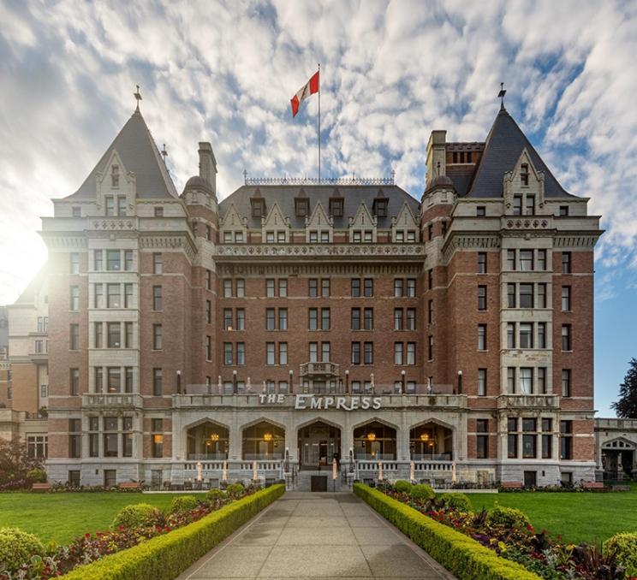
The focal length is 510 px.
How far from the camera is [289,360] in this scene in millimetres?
47156

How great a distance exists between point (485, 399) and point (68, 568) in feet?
114

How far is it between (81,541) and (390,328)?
123ft

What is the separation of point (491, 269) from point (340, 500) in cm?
2254

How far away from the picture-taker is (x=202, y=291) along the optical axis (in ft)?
147

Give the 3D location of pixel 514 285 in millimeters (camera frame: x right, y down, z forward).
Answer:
(15781, -378, 40562)

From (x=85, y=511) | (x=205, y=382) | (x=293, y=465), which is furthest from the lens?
(x=205, y=382)

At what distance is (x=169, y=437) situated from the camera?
4006 centimetres

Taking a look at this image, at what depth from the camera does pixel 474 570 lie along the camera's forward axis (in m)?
10.8

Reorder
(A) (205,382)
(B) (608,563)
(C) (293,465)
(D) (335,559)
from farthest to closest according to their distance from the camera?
1. (A) (205,382)
2. (C) (293,465)
3. (D) (335,559)
4. (B) (608,563)

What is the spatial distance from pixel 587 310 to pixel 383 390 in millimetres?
17930

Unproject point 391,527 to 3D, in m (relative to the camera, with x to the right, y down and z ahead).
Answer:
(2.76, 8.97, 19.06)

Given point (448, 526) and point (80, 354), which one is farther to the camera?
point (80, 354)

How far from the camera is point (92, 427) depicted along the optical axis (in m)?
39.6

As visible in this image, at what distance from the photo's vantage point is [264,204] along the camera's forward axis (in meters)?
50.8

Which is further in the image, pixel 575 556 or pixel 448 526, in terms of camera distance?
pixel 448 526

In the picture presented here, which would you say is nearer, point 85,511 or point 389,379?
point 85,511

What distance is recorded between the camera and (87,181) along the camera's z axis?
44.4m

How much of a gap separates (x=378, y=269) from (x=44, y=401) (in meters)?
42.0

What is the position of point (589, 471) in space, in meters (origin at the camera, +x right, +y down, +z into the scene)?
(21.04, 14.13, 39.22)

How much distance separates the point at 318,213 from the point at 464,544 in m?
39.5

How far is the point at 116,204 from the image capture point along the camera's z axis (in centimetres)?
4175

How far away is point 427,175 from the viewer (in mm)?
50625
